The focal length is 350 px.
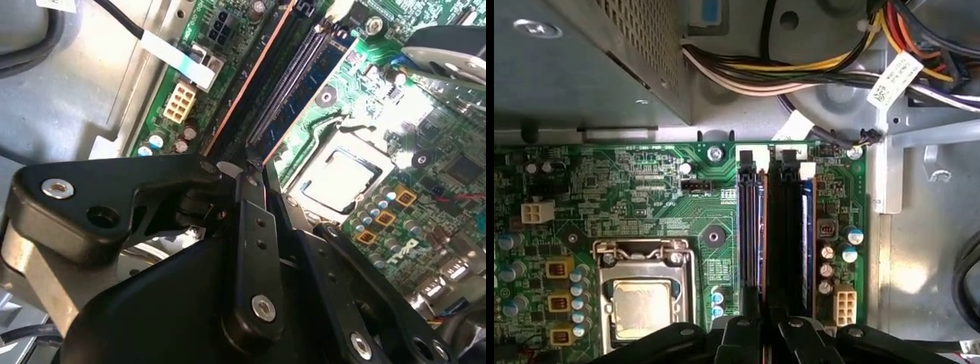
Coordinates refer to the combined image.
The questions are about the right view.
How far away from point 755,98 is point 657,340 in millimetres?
131

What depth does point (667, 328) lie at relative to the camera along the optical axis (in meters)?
0.106

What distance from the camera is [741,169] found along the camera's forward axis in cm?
16.8

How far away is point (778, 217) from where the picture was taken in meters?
0.158

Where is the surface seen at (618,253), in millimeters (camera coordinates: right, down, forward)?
(-62, 37, 180)

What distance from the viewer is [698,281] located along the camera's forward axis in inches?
7.26

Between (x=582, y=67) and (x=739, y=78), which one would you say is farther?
(x=739, y=78)

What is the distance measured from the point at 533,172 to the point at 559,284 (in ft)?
0.198

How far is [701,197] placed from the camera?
181 millimetres

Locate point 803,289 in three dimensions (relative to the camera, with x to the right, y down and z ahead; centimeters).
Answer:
(3.2, 5.2, 16.5)

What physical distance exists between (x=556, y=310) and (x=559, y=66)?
0.498 ft

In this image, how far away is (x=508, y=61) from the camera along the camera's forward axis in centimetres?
6.6

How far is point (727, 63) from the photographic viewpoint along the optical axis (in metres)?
0.170

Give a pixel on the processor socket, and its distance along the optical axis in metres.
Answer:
[640,302], 0.180 metres

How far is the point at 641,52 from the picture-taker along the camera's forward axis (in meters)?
0.088

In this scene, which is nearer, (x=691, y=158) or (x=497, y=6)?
(x=497, y=6)

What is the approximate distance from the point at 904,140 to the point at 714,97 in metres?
0.097

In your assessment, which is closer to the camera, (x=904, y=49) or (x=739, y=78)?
(x=904, y=49)
